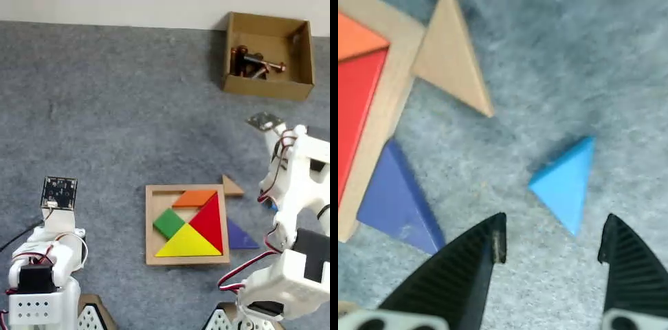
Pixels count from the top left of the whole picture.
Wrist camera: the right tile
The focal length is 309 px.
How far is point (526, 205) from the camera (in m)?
0.151
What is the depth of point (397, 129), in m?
0.139
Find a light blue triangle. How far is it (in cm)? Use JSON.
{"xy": [565, 185], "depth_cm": 13.3}
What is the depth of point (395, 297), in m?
0.080
